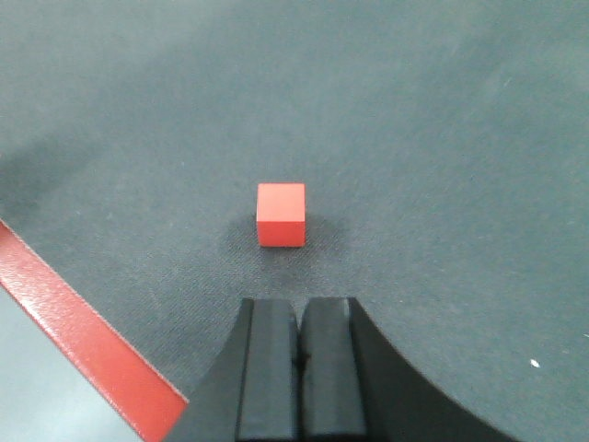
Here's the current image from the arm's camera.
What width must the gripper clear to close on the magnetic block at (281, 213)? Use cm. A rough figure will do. 3 centimeters
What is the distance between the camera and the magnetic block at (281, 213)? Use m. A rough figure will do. 0.33 meters
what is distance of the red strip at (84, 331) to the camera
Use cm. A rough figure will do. 31 centimeters
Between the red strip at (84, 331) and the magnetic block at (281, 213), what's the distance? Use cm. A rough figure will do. 15 centimeters
